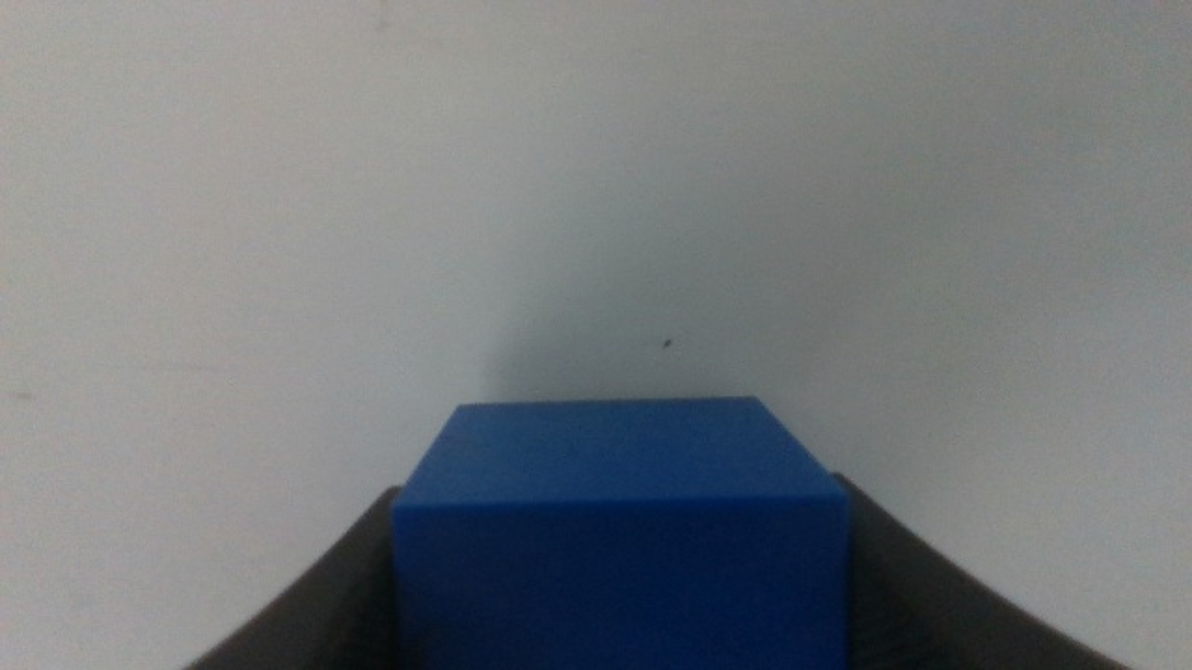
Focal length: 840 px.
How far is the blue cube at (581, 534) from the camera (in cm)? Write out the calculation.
Actual span ≈ 5.3 cm
Edge pixels: (393, 534), (846, 534)
Apparent span = 846 − 393 = 453 px
Distance = focal length × actual span / apparent span = 840 × 5.3 / 453 = 9.8 cm
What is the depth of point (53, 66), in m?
0.141
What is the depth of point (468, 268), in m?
0.147
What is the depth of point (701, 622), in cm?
9.6
